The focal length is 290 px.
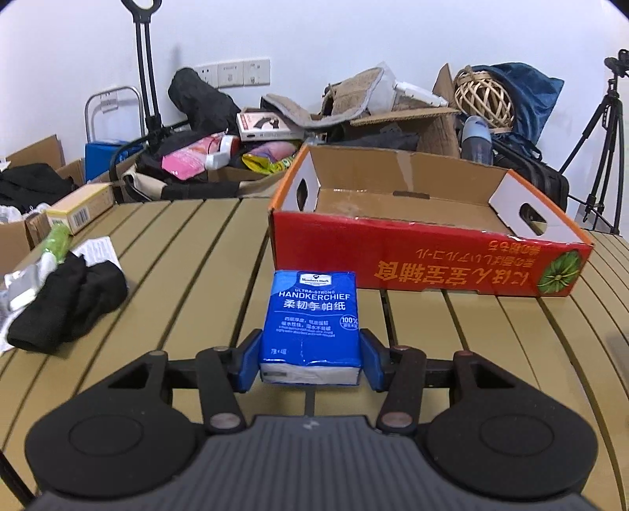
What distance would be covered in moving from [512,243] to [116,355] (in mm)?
343

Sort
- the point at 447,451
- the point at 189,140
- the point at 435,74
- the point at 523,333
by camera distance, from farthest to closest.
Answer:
the point at 435,74
the point at 189,140
the point at 523,333
the point at 447,451

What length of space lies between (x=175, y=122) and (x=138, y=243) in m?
0.71

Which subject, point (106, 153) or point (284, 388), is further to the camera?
point (106, 153)

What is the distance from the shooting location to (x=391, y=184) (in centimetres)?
42.8

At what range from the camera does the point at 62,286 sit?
0.20 metres

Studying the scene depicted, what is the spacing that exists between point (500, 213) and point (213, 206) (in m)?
0.44

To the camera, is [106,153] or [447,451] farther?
[106,153]

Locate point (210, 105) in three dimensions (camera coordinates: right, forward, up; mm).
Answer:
(-298, 731, 460)

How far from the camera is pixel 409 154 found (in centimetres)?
39.9

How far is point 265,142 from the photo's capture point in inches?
22.19

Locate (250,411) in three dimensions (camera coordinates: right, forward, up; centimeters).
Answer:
(-4.0, 16.7, -9.4)

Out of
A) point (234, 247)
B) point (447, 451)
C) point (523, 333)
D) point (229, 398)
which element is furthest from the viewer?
point (234, 247)

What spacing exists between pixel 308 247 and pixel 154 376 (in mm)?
176

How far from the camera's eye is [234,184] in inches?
18.54

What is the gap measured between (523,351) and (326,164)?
356 mm

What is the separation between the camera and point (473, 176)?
399mm

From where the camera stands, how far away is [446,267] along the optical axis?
0.770ft

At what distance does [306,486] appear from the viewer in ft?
0.14

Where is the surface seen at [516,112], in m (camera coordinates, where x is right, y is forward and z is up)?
(0.597, 0.620, 0.443)

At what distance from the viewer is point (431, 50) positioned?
0.71 meters

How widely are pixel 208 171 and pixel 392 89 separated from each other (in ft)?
1.48

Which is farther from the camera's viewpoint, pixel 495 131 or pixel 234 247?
pixel 495 131
